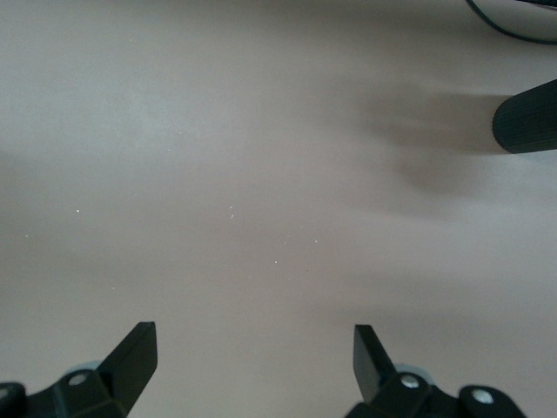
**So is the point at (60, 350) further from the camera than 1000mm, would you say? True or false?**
false

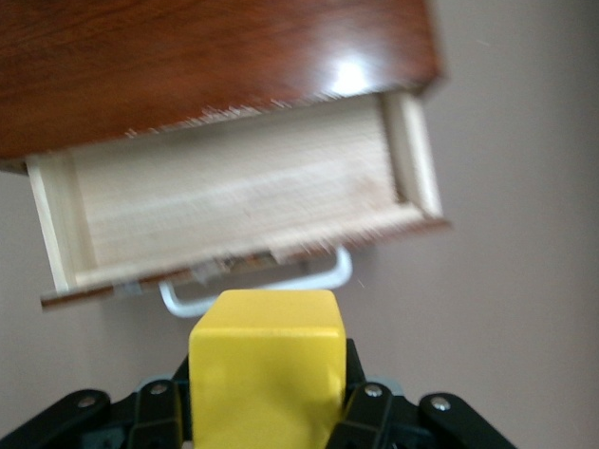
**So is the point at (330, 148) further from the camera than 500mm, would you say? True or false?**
false

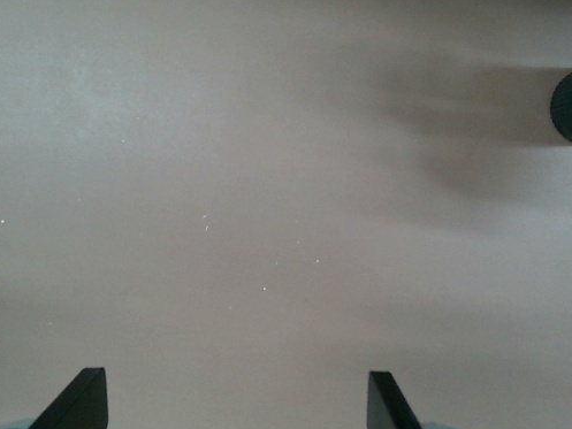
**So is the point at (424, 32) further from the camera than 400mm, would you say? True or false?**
true

